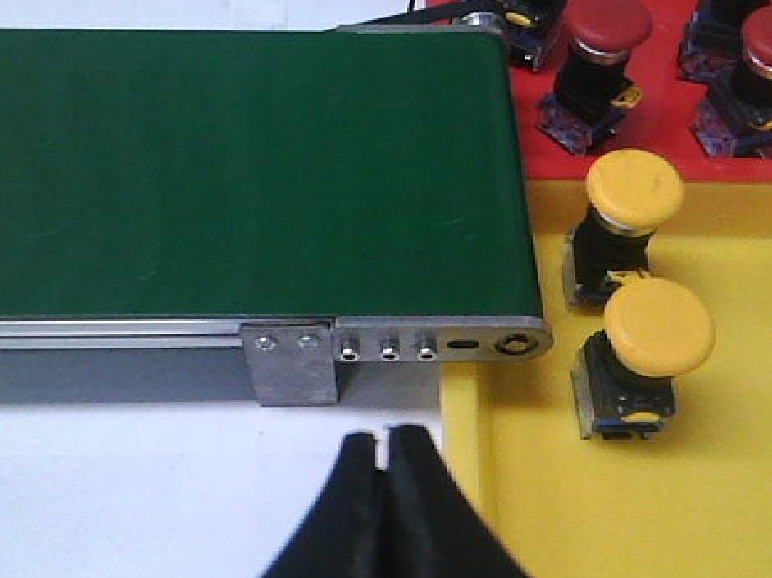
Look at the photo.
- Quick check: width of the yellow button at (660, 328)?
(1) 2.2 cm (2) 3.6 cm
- 2
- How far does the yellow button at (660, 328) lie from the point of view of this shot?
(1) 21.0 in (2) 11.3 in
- 2
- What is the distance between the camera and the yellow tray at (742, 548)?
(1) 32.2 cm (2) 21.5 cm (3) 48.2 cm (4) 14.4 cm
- 1
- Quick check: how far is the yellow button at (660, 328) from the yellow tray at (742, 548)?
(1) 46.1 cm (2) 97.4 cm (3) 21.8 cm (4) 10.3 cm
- 4
